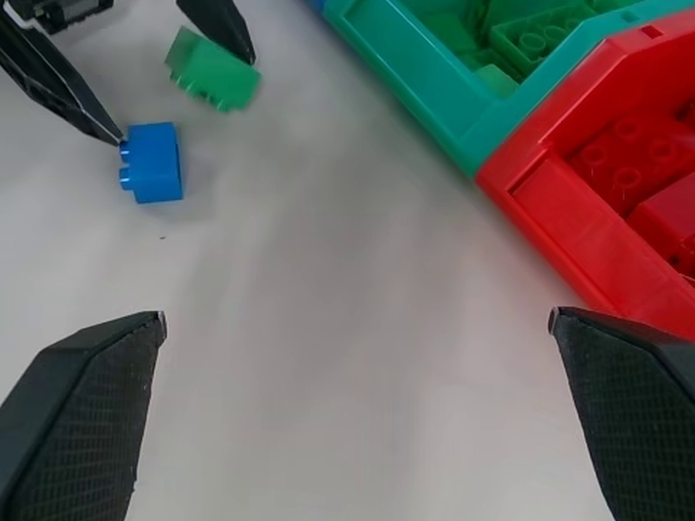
the spot at column 137, row 317 distance from viewpoint (cm): 9.4
camera-nearest of the spot at column 45, row 91 and the spot at column 619, row 472: spot at column 619, row 472
farther item, the spot at column 635, row 350 vs the spot at column 446, row 503: spot at column 446, row 503
more distant: the spot at column 370, row 363 or the spot at column 187, row 154: spot at column 187, row 154
3D dist the spot at column 370, row 363 to the spot at column 446, row 503 (cm): 5.4
range the spot at column 137, row 317 to the spot at column 187, row 154 (cm): 17.1
